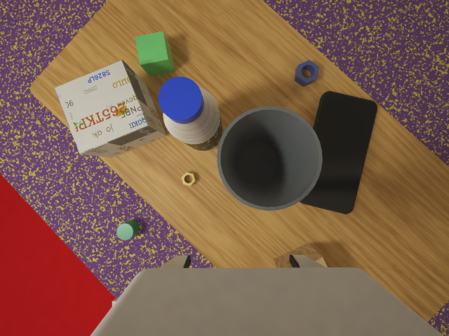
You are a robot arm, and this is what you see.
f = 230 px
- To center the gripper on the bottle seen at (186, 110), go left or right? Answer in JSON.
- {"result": "left"}
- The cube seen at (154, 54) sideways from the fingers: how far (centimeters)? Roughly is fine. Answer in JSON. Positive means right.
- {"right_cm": -9}
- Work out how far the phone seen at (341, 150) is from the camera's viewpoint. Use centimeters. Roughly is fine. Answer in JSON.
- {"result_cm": 29}
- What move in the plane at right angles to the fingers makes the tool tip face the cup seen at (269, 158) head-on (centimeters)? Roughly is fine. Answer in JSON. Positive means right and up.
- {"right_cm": 5, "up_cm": 7}
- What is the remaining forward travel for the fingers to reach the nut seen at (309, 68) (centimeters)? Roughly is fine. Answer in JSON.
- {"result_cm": 15}
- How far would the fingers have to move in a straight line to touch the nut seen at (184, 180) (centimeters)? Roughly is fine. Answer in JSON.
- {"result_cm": 16}
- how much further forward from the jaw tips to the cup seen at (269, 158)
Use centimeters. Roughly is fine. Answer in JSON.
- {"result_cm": 15}
